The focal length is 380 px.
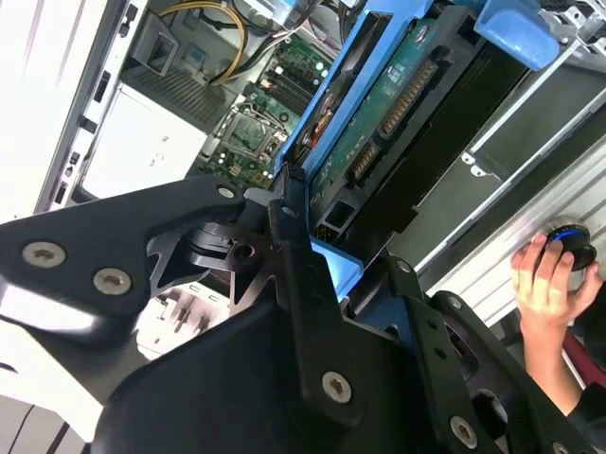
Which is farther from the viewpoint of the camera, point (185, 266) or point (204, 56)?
point (204, 56)

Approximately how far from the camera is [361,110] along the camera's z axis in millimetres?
134

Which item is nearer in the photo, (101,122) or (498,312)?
(101,122)

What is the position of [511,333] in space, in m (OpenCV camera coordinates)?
(0.419, 0.216, 0.742)

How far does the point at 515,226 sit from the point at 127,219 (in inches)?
22.62

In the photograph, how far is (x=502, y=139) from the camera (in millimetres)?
380

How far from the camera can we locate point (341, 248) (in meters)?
0.13

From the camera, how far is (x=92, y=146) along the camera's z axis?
322 millimetres

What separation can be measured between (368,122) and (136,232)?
0.08 metres

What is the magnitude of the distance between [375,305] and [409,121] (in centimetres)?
5.7

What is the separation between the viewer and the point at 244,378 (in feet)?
0.21

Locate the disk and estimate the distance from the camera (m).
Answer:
(379, 123), 0.115 m

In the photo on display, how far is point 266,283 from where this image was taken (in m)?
0.09

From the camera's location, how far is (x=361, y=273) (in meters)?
0.13

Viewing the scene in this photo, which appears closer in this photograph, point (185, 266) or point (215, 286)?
point (185, 266)

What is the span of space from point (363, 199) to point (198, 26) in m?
0.38

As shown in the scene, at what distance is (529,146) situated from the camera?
327 mm

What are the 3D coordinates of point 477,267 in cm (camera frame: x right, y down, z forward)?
(27.2, 6.5, 57.8)
